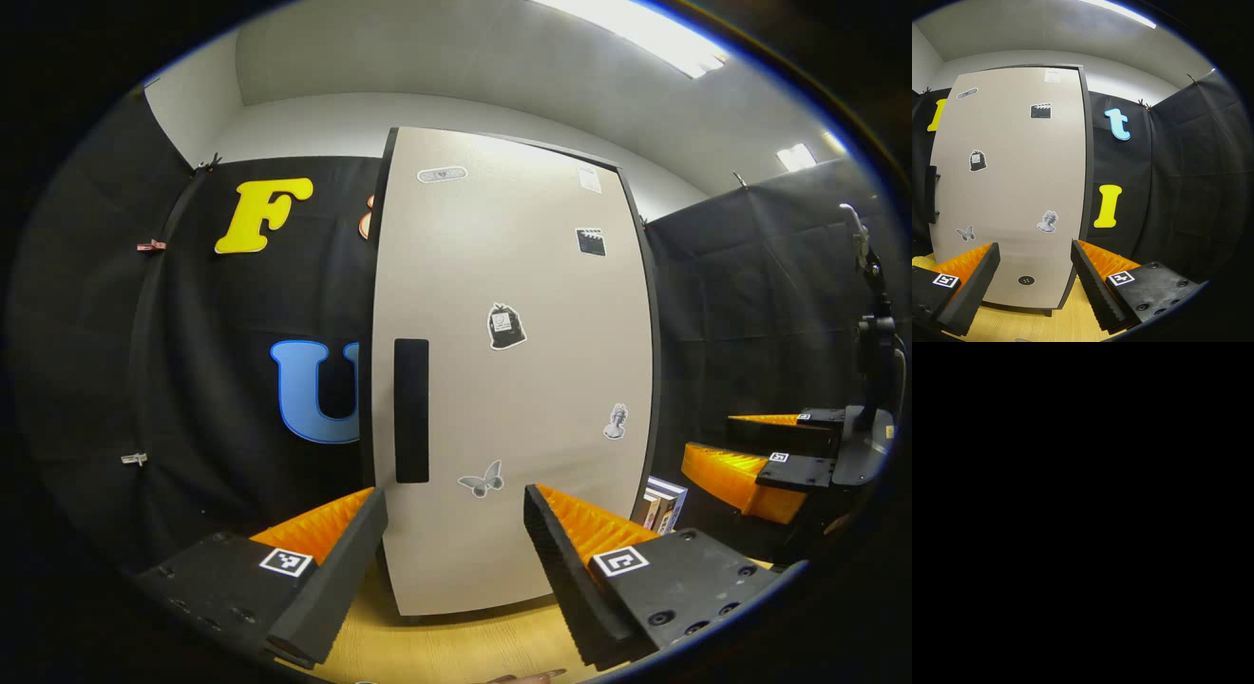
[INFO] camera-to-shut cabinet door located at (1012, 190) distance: 258mm.
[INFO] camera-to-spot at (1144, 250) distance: 932mm.
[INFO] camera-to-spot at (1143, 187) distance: 1041mm.
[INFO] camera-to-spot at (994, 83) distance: 279mm.
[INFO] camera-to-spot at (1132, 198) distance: 1009mm.
